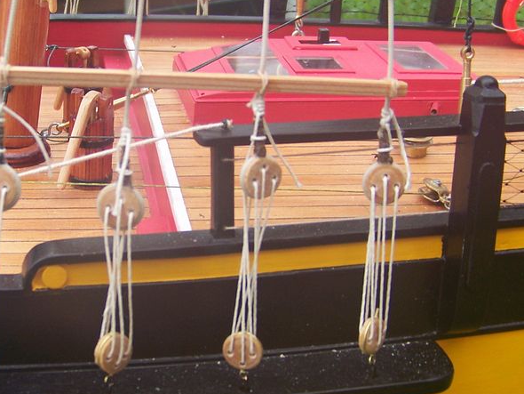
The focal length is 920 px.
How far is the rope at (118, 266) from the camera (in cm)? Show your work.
Edges: (124, 128), (112, 375)
True size ~ 10.3 cm
Size in the image = sqrt((124 - 112)**2 + (375 - 128)**2) = 247 px
Distance from the camera = focal length * true size / size in the image = 920 * 10.3 / 247 = 38.4 cm
